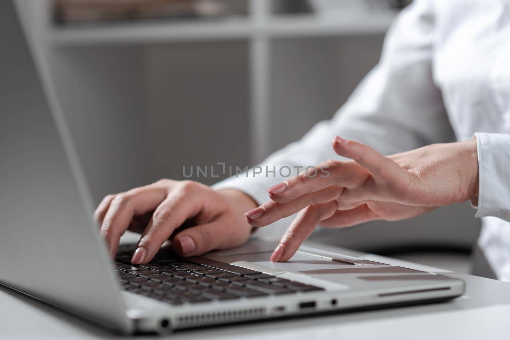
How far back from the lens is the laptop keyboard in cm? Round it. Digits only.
70
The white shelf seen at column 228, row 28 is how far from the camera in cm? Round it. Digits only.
177
